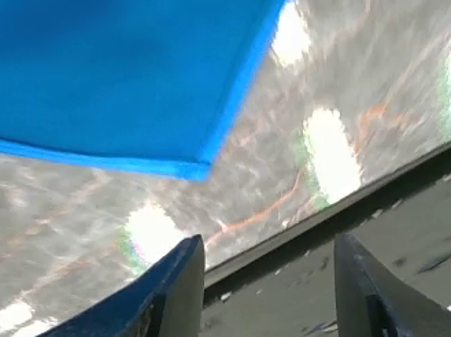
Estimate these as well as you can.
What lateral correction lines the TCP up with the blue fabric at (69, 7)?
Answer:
left by 6.4 cm
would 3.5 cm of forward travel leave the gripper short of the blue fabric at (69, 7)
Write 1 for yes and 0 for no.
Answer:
1
